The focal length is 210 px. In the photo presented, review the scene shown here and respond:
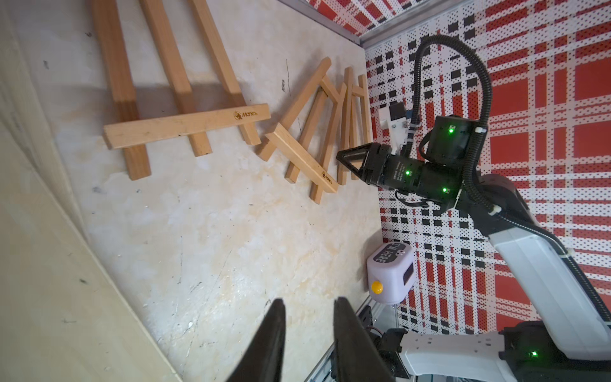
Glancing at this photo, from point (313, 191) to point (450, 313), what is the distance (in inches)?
25.00

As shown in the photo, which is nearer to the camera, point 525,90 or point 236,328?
point 236,328

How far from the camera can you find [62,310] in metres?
0.19

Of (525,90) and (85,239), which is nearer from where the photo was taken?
(85,239)

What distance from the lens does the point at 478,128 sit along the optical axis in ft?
0.96

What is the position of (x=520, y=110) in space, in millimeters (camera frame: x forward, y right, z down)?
(511, 506, -175)

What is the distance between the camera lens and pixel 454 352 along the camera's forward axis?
1.255 feet

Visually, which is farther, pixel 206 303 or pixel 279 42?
pixel 279 42

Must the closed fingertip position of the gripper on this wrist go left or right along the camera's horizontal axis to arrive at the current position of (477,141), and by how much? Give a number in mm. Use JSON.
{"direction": "right", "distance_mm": 231}

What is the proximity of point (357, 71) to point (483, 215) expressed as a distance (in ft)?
1.65

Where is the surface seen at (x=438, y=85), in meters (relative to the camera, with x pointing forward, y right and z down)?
(0.607, 0.365, -0.274)

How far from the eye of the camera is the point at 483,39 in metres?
0.53

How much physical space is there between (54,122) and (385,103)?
2.415ft

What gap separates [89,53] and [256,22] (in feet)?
0.80

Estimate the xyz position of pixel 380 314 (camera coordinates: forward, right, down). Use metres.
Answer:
(0.713, 0.238, 0.388)

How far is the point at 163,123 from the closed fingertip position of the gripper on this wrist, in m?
0.23

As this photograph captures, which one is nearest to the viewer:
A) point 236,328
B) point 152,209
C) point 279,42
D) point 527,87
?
point 152,209

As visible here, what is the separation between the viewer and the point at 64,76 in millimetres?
203

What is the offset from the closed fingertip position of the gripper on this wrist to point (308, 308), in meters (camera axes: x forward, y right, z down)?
(0.360, -0.001, 0.186)

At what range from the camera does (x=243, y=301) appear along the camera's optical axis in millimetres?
341

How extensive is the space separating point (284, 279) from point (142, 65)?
0.36 m

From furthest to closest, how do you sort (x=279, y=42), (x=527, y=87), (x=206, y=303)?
(x=527, y=87), (x=279, y=42), (x=206, y=303)

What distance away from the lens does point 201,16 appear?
273mm

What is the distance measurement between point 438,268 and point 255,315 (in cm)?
61.8

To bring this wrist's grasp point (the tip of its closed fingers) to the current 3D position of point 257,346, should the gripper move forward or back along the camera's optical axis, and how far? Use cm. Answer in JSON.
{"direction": "back", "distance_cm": 2.8}

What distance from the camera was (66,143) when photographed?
20.3 centimetres
